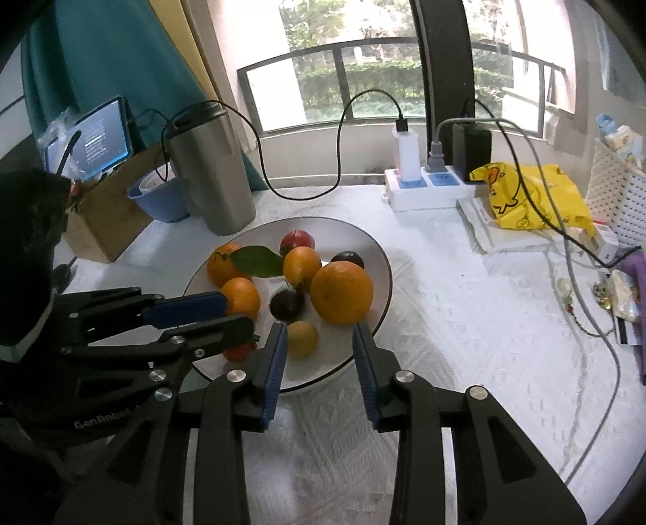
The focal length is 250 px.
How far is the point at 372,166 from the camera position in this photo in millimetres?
1745

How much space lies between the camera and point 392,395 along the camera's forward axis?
7.0 cm

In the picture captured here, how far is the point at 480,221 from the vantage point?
8.23 inches

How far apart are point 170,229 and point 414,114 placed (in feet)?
5.680

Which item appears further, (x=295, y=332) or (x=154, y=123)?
(x=154, y=123)

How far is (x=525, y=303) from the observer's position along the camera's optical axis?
0.149m

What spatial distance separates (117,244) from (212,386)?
0.431m

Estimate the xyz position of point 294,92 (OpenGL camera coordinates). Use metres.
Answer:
(-0.185, 1.276, -1.528)

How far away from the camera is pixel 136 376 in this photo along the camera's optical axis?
6.9 centimetres

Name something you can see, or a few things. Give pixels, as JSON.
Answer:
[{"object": "yellow bag", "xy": [533, 194]}]

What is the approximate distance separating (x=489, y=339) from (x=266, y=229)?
0.225 meters

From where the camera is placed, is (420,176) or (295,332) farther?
(420,176)

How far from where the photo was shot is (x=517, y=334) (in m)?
0.135

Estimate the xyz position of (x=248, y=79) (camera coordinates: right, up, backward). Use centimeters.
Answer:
(-55.1, 142.2, -147.9)

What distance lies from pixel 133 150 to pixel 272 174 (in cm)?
173.2

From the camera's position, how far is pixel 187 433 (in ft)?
0.197

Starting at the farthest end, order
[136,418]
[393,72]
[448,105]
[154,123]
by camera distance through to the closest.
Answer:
[393,72], [154,123], [448,105], [136,418]

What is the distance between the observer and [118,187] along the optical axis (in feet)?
1.064
